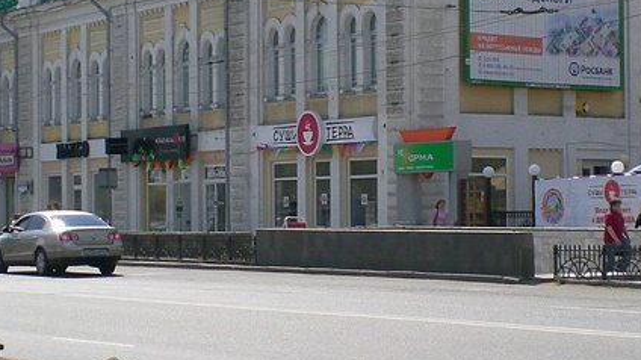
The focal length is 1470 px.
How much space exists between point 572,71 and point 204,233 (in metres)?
11.0

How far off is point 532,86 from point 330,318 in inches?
861

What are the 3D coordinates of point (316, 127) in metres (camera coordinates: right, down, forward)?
(-0.10, -1.44, 40.66)

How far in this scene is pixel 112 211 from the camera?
2026 inches

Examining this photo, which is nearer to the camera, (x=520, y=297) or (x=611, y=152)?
(x=520, y=297)

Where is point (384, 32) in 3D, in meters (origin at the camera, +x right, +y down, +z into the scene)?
(1.71, -3.91, 39.14)

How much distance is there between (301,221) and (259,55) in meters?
6.20

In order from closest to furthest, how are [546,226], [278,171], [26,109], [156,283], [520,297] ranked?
[520,297] < [156,283] < [546,226] < [278,171] < [26,109]

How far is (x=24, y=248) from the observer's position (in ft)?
117

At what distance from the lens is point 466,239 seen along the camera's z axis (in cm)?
3007

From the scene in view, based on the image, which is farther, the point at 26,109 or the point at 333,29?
the point at 26,109

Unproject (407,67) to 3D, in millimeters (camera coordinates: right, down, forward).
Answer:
(2266, -2931, 38369)

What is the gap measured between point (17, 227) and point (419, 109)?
10644mm

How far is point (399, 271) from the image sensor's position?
31574mm

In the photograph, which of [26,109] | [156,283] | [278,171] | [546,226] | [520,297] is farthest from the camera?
[26,109]

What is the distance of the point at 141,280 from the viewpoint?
3142 centimetres

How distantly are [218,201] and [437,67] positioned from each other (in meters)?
10.3

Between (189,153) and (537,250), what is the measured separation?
19067 millimetres

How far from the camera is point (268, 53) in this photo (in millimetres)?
43810

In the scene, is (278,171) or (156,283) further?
(278,171)

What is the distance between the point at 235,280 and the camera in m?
31.1

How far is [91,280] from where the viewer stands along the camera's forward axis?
31.5 metres

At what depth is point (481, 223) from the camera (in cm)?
3844
